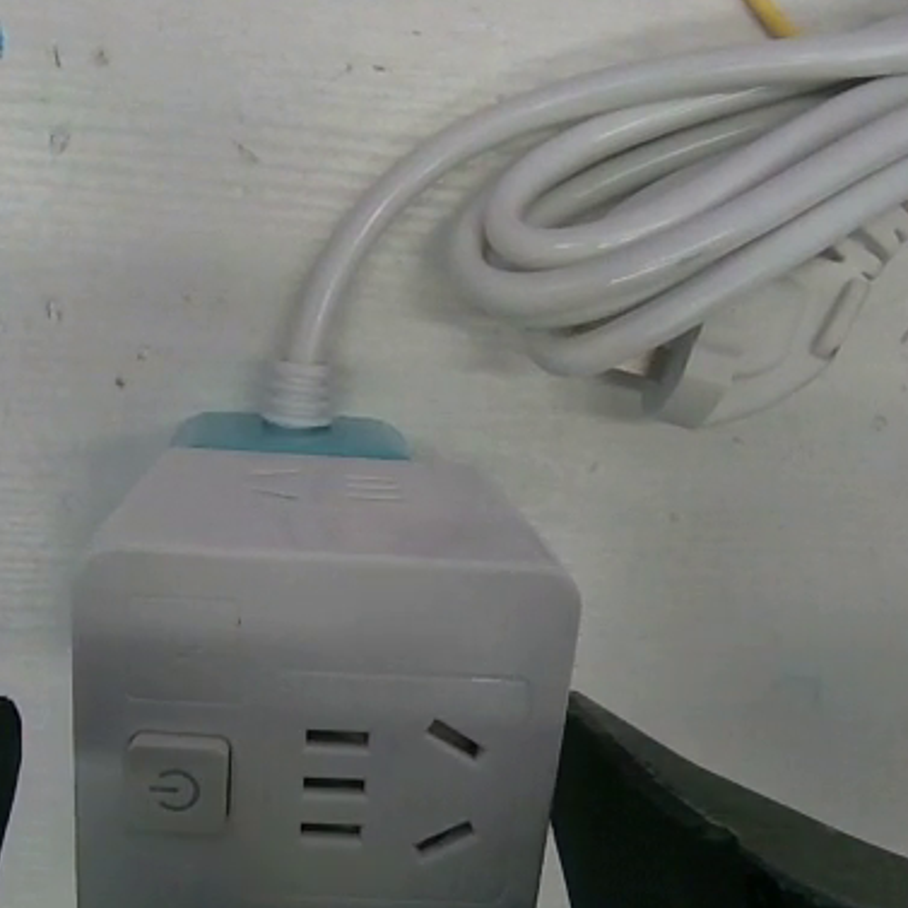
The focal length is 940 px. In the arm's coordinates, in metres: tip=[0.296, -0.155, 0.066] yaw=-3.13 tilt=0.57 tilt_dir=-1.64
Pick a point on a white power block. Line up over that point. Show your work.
White power block: at (326, 644)
Spot straight below the gripper: (281, 709)
Error right in the image ~ 0.005 m
Error up in the image ~ 0.025 m
Image right, in the arm's axes = (cos(yaw), sin(yaw)) = (cos(-3.13), sin(-3.13)) = (-1.000, -0.012)
Image up, in the arm's axes = (-sin(yaw), cos(yaw)) = (0.012, -1.000)
Move = error right * image right + error up * image up = 0.005 * (-1.000, -0.012) + 0.025 * (0.012, -1.000) = (-0.005, -0.025) m
Goal = tip + move = (0.296, -0.155) + (-0.005, -0.025) = (0.291, -0.180) m
Length of the move = sqrt((-0.005)**2 + (-0.025)**2) = 0.025 m
Lined up before the move (within 0.02 m)? 0.025 >= 0.02, so no
